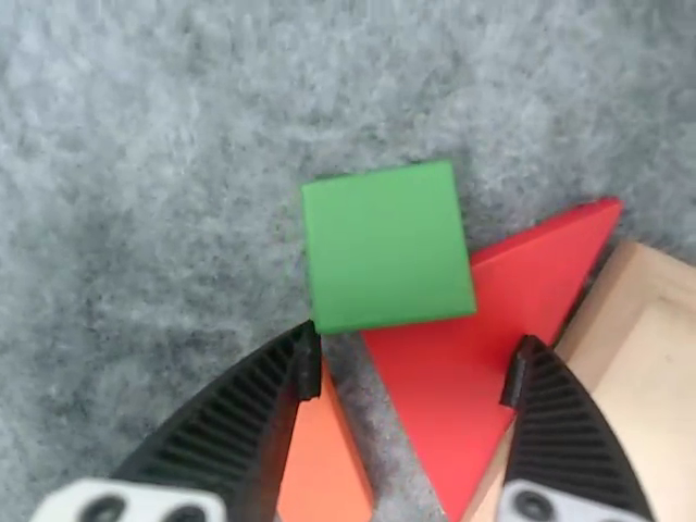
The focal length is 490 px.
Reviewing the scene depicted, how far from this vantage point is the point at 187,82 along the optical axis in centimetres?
11.5

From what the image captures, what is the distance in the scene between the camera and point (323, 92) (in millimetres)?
113

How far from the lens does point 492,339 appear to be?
0.120 meters

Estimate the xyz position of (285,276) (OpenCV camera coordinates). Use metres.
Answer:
(-0.018, 0.004, 0.124)

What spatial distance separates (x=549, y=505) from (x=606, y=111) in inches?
3.28

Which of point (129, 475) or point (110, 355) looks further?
point (110, 355)

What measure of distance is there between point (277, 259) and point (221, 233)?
0.61 inches

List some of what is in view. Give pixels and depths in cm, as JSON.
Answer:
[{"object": "red triangle", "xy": [479, 337], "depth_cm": 12.0}]

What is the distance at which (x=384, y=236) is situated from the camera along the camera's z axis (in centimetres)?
10.8

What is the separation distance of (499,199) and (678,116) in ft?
0.137

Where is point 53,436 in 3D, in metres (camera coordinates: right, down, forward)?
(-0.087, 0.050, 0.140)

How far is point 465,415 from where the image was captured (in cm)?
12.5

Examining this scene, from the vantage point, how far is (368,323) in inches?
4.29

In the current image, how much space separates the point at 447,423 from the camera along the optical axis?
0.126 metres

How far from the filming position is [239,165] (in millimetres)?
118

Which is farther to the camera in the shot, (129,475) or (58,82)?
(58,82)

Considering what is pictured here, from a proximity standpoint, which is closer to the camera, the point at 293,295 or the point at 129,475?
the point at 129,475

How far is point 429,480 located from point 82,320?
0.336ft
